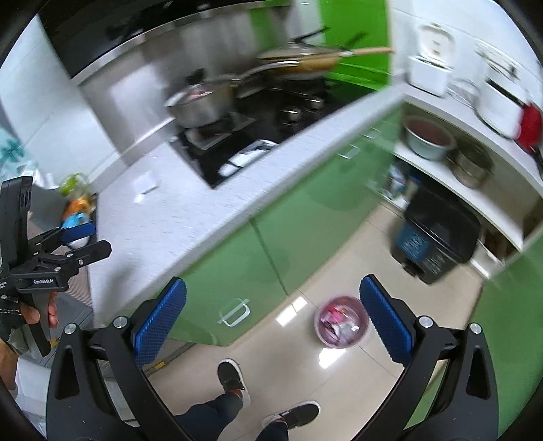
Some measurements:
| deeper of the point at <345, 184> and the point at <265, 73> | point at <265, 73> |
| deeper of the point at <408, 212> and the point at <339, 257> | point at <339, 257> |
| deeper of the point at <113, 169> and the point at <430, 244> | point at <430, 244> |
